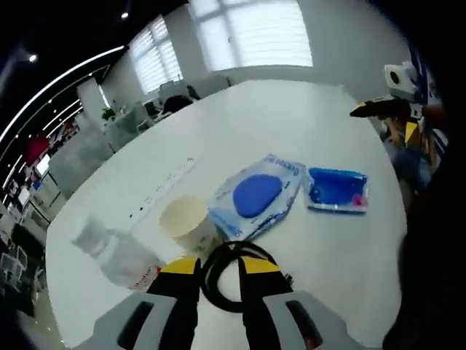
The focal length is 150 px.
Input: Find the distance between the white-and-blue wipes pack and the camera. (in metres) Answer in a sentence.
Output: Its depth is about 0.28 metres.
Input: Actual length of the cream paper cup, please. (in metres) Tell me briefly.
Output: Around 0.09 metres, longest side.
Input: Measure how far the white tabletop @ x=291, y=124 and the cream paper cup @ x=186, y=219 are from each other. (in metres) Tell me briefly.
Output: approx 0.49 metres
